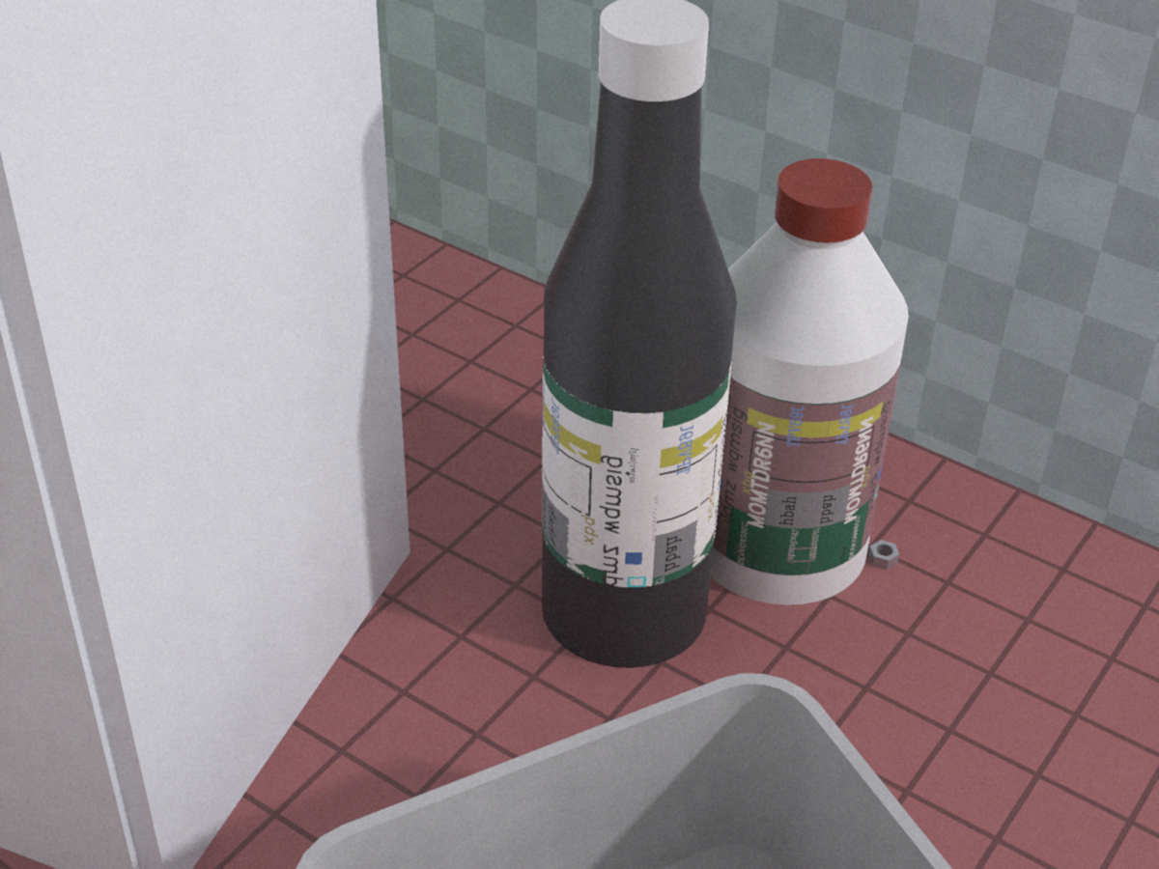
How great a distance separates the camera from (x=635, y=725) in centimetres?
48.0

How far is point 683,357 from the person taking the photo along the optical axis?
1.691 ft

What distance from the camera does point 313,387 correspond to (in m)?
0.526

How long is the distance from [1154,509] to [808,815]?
1.590 ft

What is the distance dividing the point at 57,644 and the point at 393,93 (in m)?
0.700

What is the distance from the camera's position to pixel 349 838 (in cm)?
45.0

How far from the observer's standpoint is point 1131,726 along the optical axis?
0.584 metres

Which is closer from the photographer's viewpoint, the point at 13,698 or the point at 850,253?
the point at 13,698

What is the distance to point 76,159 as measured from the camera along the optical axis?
381 millimetres

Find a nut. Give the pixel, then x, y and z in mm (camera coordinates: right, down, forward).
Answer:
(884, 549), at (114, 43, 645)

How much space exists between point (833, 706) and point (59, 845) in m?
0.256

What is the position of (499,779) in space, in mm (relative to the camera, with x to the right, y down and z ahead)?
(-22, 94, 466)

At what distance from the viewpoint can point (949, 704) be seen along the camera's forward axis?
1.936 ft

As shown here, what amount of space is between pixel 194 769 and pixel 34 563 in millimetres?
108

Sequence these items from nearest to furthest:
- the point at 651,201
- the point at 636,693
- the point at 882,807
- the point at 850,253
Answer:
the point at 882,807
the point at 651,201
the point at 850,253
the point at 636,693

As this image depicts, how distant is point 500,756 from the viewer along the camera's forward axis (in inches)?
22.40

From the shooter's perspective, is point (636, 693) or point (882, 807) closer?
point (882, 807)

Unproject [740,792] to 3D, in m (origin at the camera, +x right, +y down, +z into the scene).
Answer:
(0.049, 0.109, 0.524)
